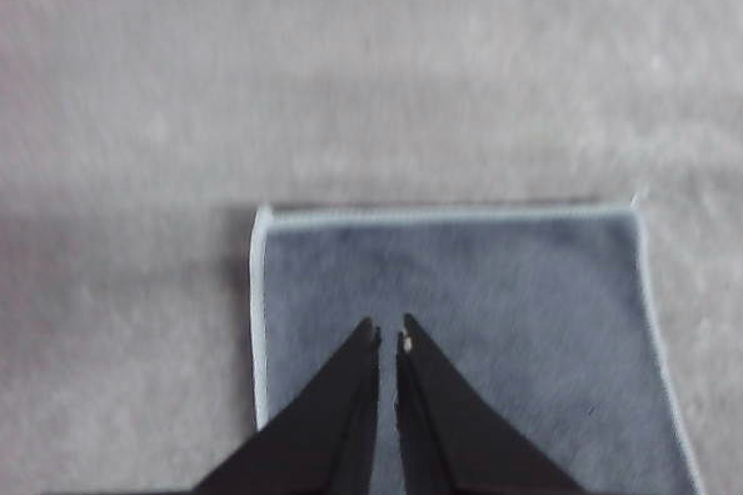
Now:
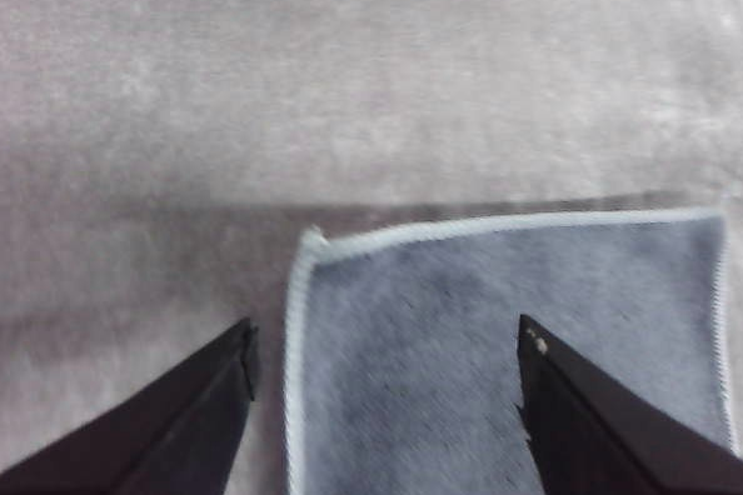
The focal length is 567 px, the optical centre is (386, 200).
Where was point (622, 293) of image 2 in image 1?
[546, 273]
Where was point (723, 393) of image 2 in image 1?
[659, 362]
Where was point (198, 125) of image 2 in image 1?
[193, 148]
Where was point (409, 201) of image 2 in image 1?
[351, 198]
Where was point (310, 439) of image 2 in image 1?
[273, 355]
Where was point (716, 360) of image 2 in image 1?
[649, 334]
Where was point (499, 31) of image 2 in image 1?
[426, 79]
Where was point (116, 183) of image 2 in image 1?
[140, 183]
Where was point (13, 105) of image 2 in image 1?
[77, 137]
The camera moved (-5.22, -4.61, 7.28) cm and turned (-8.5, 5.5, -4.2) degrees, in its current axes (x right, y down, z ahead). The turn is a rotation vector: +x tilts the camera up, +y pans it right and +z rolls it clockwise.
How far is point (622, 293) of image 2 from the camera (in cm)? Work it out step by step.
Same point in image 1: (546, 273)
Lens distortion: small
Without the rotation = (546, 273) rotated by (8.5, -5.5, 4.2) degrees = (485, 197)
Shift in x = 485 - 622 = -137 px
Pixels from centre = 485 - 386 = 99 px
Depth = (focal length * move right - pixels from centre * move ahead) / shift = (567 * (-5.22) - 99 * 7.28) / (-137) = (-2959.74 - 720.72) / (-137) = -3680.46 / (-137) = 26.9 cm
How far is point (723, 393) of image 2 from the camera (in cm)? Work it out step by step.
Same point in image 1: (659, 362)
Lens distortion: small
Without the rotation = (659, 362) rotated by (8.5, -5.5, 4.2) degrees = (579, 286)
Shift in x = 579 - 723 = -144 px
Pixels from centre = 579 - 386 = 193 px
Depth = (focal length * move right - pixels from centre * move ahead) / shift = (567 * (-5.22) - 193 * 7.28) / (-144) = (-2959.74 - 1405.04) / (-144) = -4364.78 / (-144) = 30.3 cm
